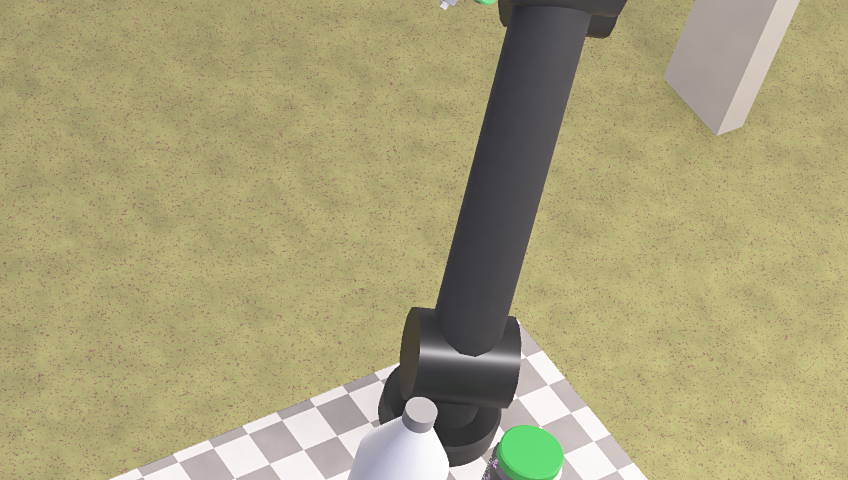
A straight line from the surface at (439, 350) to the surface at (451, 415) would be 0.1 m long.
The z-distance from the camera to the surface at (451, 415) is 2.6 m.
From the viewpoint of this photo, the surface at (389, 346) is 3.9 m away.
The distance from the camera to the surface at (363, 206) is 4.1 m.
